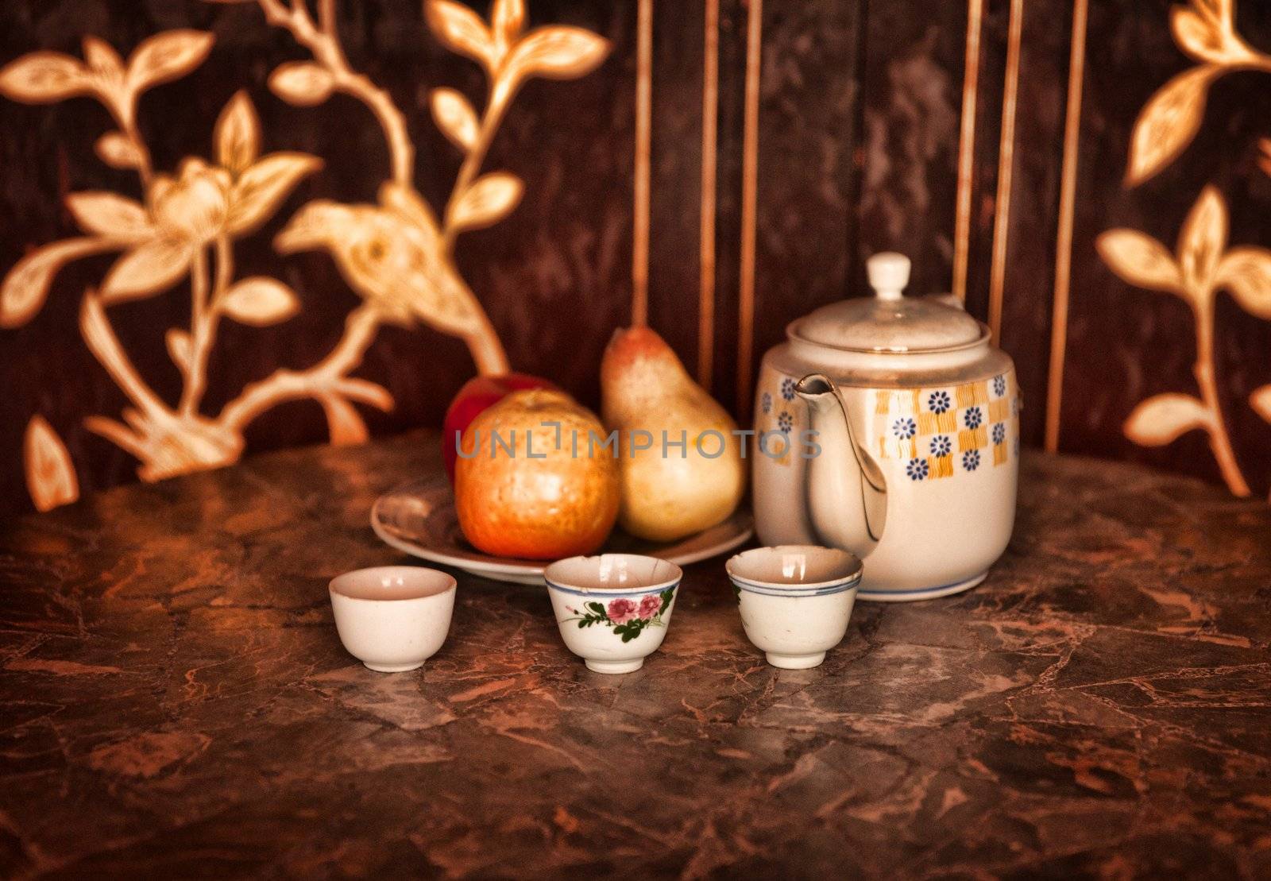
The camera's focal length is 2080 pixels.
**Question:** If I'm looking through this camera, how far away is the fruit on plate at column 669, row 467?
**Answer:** 106.3 centimeters

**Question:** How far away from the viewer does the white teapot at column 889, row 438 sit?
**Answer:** 97.6 centimeters

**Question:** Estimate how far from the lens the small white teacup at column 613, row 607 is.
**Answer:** 91.9 centimeters

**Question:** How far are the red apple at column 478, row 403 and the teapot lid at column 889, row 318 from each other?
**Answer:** 23.7 centimeters

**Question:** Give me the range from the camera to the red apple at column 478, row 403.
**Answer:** 110.6 centimeters

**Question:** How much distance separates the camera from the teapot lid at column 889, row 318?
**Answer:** 99.5 centimeters

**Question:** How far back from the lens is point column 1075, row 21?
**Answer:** 127.7 centimeters

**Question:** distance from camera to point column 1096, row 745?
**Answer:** 86.5 centimeters

